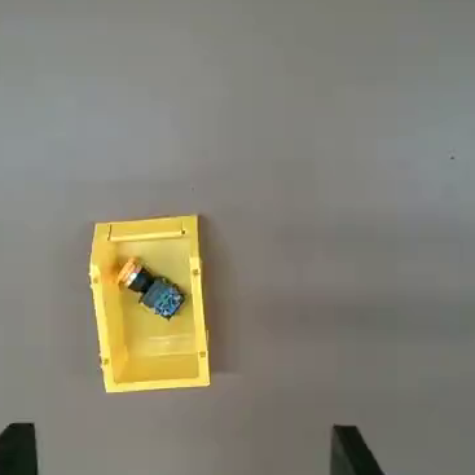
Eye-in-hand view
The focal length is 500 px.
For the fingertips to be even with the orange-ended bottle at pixel (153,289), the arm must advance 42 cm.
To reach the orange-ended bottle at pixel (153,289), the hand has to go left.
